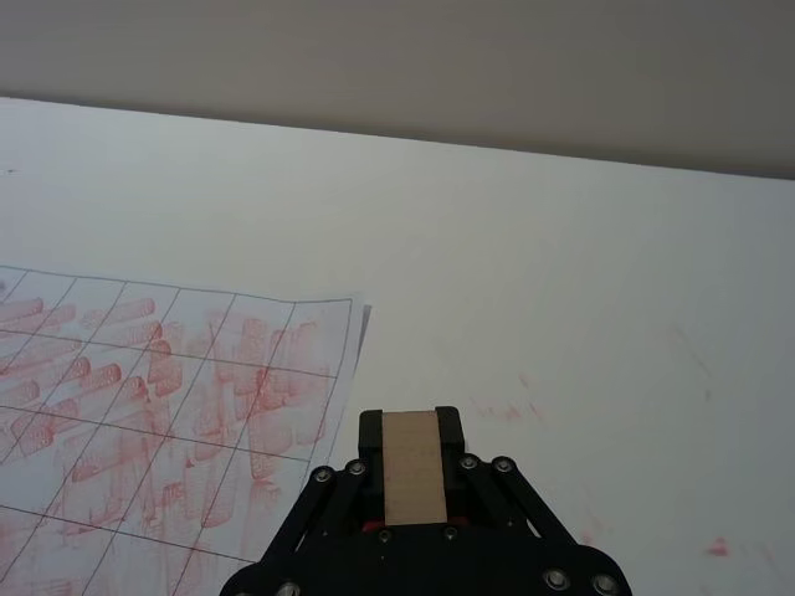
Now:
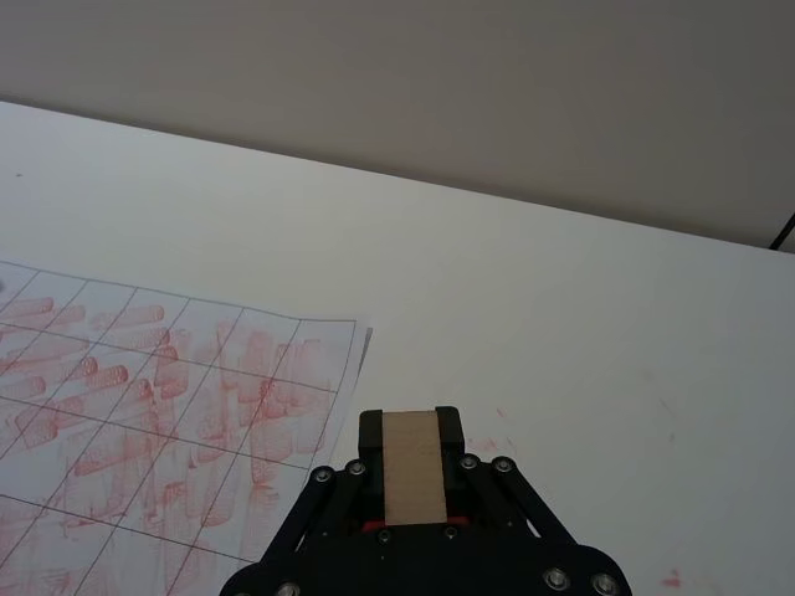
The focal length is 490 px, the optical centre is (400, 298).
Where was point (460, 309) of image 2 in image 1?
[464, 279]
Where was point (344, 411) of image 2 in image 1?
[344, 397]
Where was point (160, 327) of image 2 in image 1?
[152, 320]
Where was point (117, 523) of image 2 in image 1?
[116, 528]
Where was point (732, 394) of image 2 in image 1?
[769, 351]
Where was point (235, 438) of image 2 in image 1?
[232, 433]
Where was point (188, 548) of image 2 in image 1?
[188, 550]
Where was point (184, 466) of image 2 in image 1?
[181, 465]
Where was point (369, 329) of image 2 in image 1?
[367, 307]
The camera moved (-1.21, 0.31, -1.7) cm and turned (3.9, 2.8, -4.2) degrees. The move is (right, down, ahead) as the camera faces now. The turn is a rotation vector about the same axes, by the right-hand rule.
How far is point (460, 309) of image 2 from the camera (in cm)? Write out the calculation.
In image 1: (464, 279)
Lens distortion: small
With the camera's turn undone = (464, 279) rotated by (-3.9, -2.8, 4.2) degrees = (440, 316)
Parallax in x = 440 − 460 = -20 px
Pixels from centre = 440 − 400 = 40 px
Depth = (focal length × move right − pixels from centre × move ahead) / parallax = (490 × (-1.21) − 40 × (-1.7)) / (-20) = (-592.9 − (-68)) / (-20) = -524.9 / (-20) = 26.2 cm
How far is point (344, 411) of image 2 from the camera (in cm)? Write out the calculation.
In image 1: (344, 397)
Lens distortion: small
With the camera's turn undone = (344, 397) rotated by (-3.9, -2.8, 4.2) degrees = (310, 428)
Parallax in x = 310 − 344 = -34 px
Pixels from centre = 310 − 400 = -90 px
Depth = (focal length × move right − pixels from centre × move ahead) / parallax = (490 × (-1.21) − (-90) × (-1.7)) / (-34) = (-592.9 − 153) / (-34) = -745.9 / (-34) = 21.9 cm
